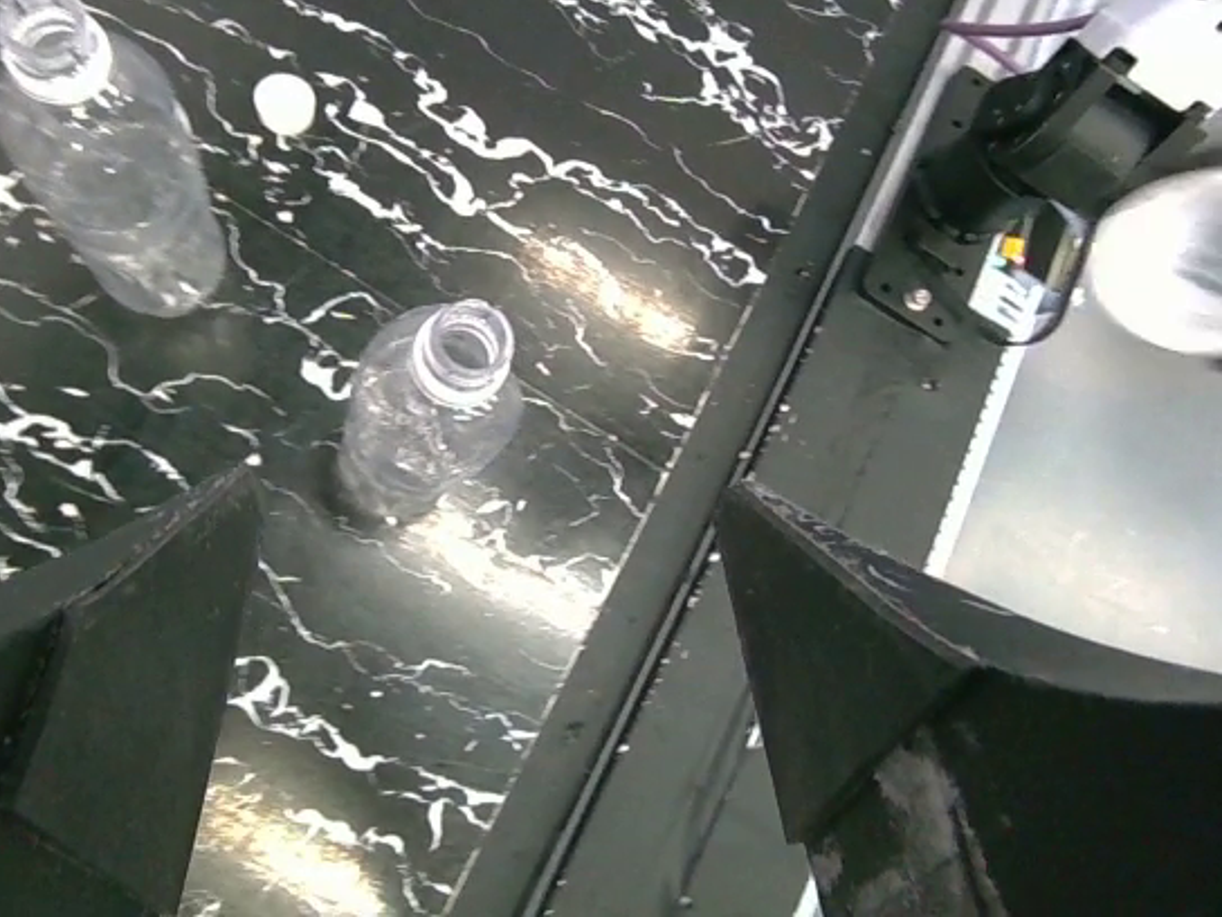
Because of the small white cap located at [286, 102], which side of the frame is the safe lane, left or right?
Right.

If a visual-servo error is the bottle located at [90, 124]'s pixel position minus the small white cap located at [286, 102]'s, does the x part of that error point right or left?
Left.

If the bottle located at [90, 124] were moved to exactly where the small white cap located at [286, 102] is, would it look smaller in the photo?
Yes.

